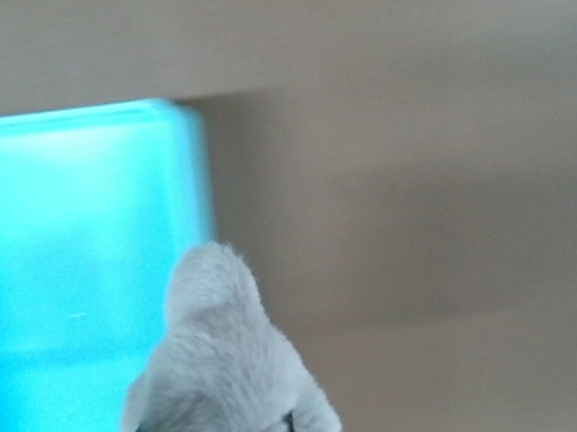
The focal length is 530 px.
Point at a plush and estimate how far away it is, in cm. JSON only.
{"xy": [222, 383], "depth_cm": 12.7}
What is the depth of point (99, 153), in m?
0.374
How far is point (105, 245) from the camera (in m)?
0.396
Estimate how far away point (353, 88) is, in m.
0.347
